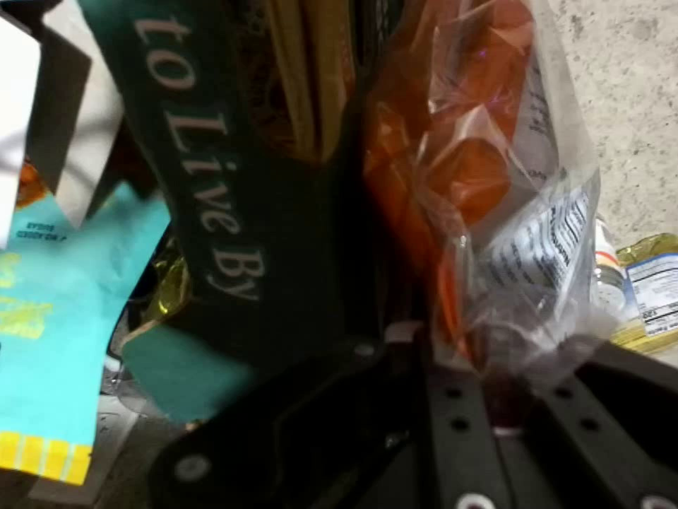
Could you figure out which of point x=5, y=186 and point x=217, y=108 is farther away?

Point x=5, y=186.

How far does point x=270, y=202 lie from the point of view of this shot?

16.4 centimetres.

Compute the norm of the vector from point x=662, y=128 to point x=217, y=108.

41.5 centimetres.

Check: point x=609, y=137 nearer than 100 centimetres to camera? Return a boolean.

True

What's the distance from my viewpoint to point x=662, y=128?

42.4 centimetres.

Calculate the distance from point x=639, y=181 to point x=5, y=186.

47.4 centimetres.

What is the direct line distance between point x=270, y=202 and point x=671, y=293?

41.9 centimetres.

